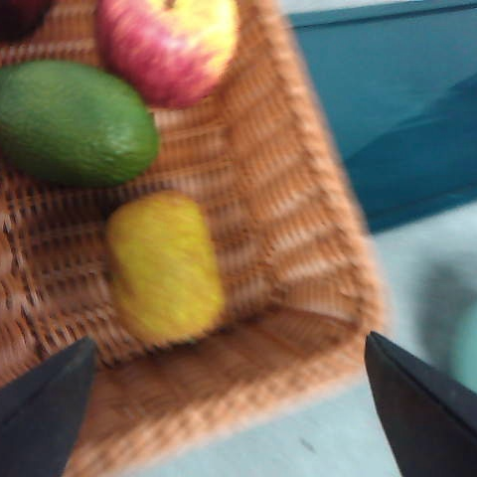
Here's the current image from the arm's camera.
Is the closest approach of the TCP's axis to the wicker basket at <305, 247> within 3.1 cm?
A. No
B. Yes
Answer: A
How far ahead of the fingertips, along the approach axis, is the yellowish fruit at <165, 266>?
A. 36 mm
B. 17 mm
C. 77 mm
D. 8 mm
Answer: C
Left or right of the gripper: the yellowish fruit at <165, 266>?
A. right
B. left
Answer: B
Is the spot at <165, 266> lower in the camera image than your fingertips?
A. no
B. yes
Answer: A
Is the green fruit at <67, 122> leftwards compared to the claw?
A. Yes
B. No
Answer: A
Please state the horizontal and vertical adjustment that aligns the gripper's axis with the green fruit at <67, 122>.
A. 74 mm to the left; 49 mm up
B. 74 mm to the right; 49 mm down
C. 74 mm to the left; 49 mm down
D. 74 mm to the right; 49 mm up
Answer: A
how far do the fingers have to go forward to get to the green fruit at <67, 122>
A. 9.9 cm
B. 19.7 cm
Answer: A
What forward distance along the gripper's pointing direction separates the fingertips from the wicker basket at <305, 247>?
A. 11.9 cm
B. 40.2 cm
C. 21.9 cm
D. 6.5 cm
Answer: A
